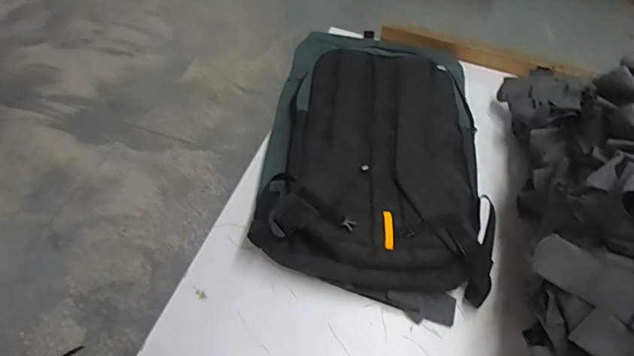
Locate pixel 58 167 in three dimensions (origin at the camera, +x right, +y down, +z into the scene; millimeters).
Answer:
(-1174, -46, 1941)

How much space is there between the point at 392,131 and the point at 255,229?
308 mm

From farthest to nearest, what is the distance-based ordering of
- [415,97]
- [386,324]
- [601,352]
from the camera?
[415,97] > [386,324] > [601,352]

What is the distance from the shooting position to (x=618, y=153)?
43.9 centimetres

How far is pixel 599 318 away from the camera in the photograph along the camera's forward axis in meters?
0.44

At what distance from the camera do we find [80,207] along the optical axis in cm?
179.2

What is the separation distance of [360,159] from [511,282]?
1.000 feet

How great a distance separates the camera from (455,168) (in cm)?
71.6

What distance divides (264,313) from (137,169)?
156.7 centimetres

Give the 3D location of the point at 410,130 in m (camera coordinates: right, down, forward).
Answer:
(0.169, -0.086, 0.769)

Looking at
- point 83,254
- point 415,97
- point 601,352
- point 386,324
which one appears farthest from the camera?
point 83,254

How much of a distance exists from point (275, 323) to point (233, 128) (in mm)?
1754

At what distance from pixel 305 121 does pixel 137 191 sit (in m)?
1.37

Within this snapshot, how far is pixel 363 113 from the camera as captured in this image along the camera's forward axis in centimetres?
77.7

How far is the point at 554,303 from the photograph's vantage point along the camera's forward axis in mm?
463

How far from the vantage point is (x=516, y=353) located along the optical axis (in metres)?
0.60

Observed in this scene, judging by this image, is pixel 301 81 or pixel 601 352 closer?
pixel 601 352

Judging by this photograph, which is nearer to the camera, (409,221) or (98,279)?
(409,221)

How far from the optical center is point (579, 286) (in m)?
0.45

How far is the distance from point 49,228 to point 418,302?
5.584 ft

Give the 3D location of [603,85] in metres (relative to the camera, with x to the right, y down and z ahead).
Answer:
(0.329, -0.106, 0.489)

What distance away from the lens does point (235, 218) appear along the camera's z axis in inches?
28.67

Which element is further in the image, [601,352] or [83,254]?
[83,254]
